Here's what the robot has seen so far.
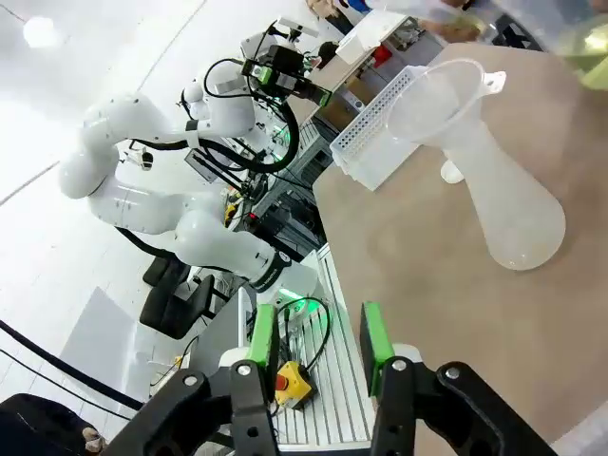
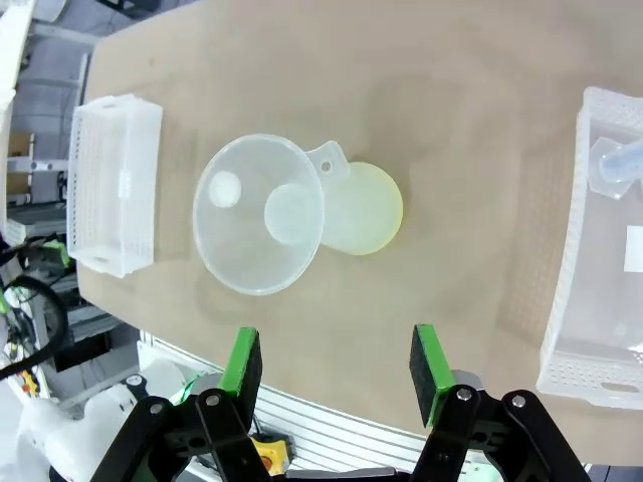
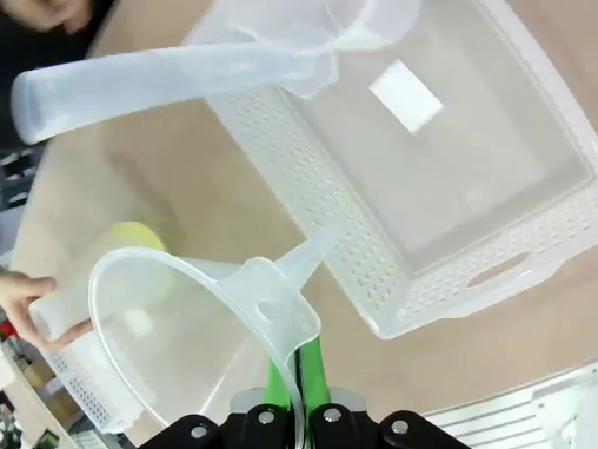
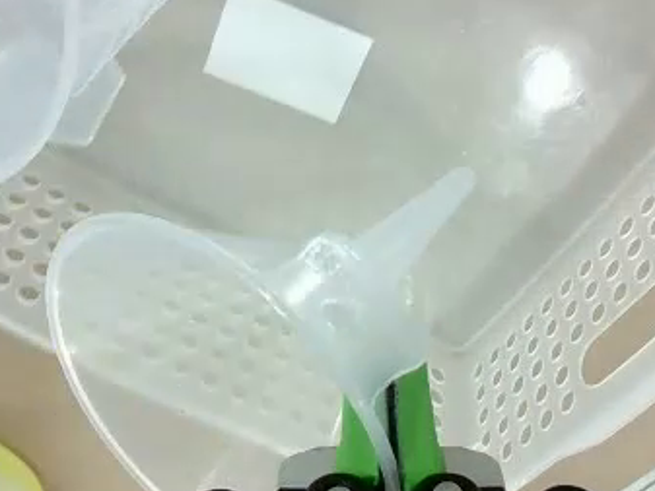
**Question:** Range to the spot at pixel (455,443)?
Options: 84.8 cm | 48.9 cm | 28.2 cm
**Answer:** 28.2 cm

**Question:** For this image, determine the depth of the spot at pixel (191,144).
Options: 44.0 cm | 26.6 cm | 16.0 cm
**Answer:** 26.6 cm

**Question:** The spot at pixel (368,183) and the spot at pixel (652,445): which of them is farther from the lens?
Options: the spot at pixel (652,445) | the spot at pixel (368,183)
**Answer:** the spot at pixel (652,445)

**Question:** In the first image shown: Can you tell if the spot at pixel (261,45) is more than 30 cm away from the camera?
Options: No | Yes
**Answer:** Yes

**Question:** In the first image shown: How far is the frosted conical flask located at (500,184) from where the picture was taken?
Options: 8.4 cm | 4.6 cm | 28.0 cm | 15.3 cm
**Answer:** 28.0 cm

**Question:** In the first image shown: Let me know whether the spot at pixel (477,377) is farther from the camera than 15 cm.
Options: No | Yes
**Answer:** No

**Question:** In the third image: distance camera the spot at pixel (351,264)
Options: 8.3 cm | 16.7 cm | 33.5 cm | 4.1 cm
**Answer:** 33.5 cm

